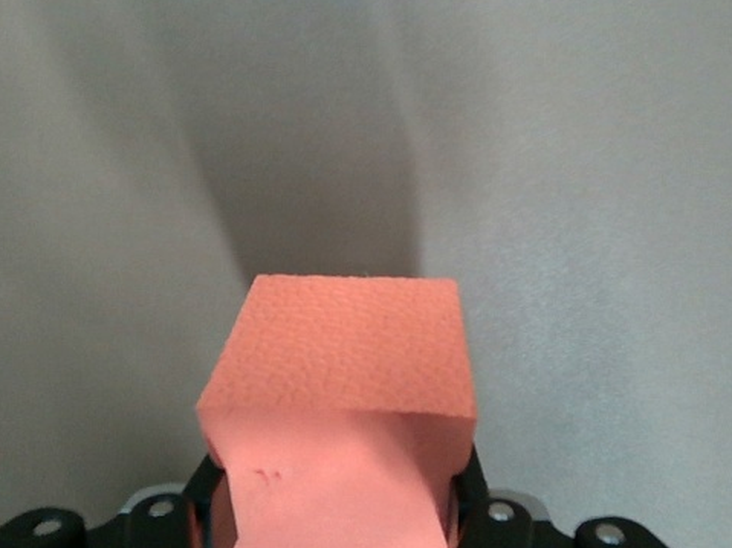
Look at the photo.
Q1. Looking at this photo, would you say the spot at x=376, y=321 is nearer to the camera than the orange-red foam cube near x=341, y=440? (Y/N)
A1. N

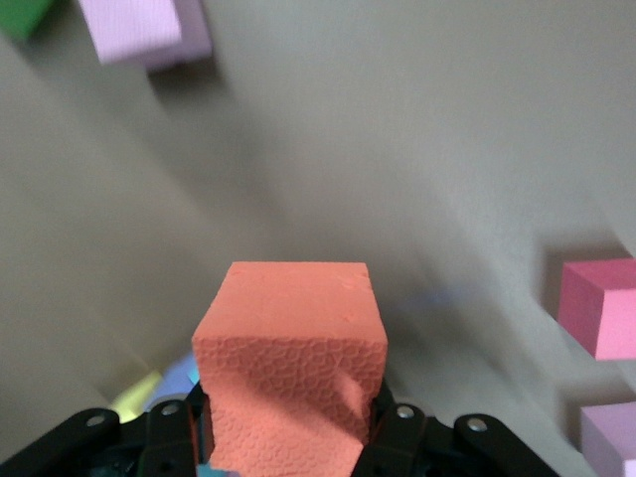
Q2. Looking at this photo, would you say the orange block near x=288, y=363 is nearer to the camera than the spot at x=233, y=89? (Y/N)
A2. Y

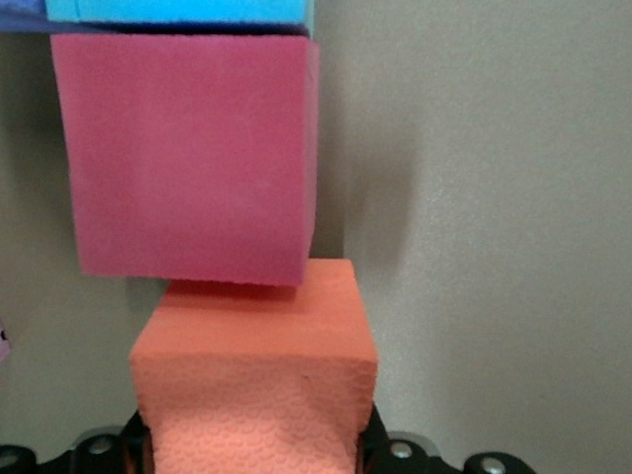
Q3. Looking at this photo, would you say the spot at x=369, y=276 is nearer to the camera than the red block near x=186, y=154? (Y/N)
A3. N

